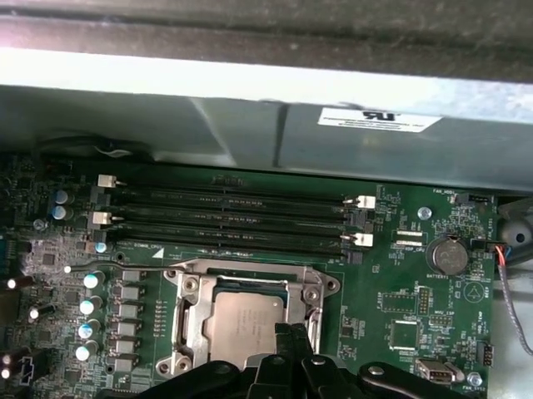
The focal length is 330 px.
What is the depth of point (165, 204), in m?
0.195
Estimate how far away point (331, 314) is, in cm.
19.3
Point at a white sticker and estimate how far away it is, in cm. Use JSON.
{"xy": [331, 116], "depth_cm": 9.0}
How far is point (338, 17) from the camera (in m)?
0.046
